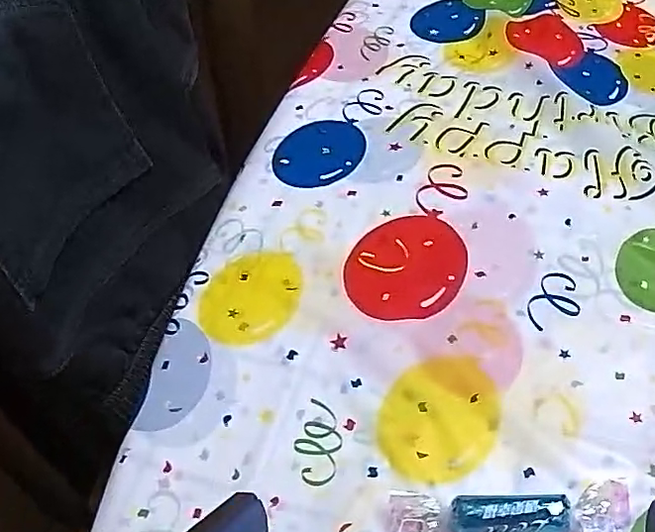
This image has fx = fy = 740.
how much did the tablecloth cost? can't tell from the photo
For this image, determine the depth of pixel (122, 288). 46.7 cm
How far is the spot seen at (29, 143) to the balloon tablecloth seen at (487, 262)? 28.1 cm
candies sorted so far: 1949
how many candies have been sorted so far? 1949 candies
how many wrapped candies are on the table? there is one wrapped candy.
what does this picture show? a table covered with a colorful birthday tablecloth printed with balloons, with a wrapped candy near the bottom edge and dark clothing off to the left.
